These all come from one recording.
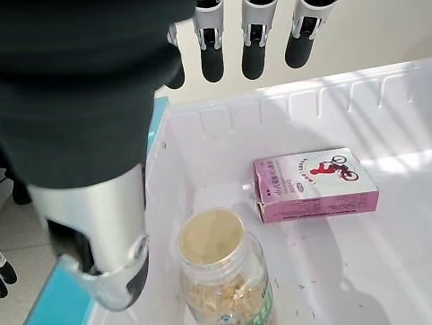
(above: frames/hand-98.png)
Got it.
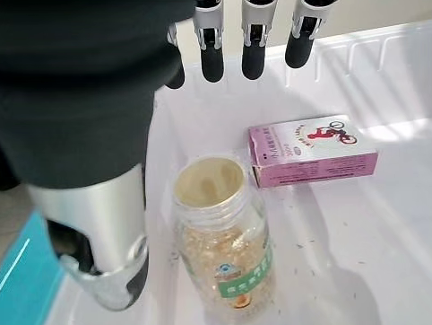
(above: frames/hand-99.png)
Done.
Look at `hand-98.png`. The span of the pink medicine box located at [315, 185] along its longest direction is 11.2 centimetres.
